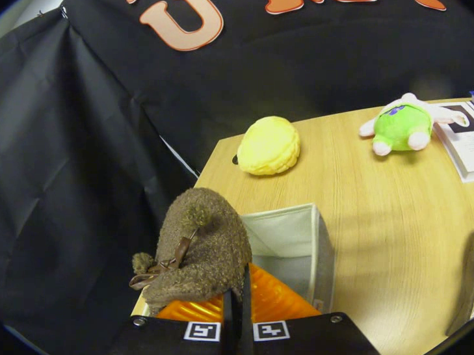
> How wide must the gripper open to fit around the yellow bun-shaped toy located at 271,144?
~140 millimeters
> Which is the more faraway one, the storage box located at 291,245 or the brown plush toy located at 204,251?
the storage box
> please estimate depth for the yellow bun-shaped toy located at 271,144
~456 millimeters
